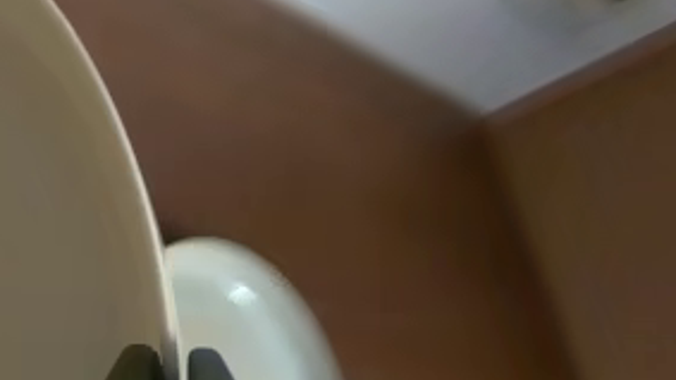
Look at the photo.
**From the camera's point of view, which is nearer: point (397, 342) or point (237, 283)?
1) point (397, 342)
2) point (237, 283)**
2

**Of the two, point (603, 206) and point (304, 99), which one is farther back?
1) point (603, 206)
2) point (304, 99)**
1

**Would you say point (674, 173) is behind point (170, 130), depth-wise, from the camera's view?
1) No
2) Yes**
2

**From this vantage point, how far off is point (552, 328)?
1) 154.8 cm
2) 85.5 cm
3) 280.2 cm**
2

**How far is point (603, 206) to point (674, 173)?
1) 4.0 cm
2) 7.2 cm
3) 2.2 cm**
2

